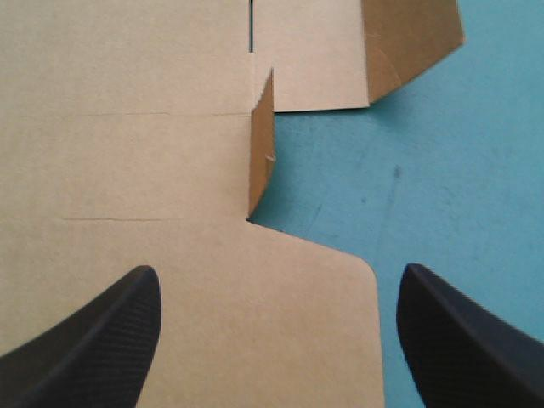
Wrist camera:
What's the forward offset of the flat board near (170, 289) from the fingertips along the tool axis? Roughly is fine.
0.18 meters
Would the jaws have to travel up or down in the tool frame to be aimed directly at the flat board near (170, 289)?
down
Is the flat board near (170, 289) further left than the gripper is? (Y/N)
Y
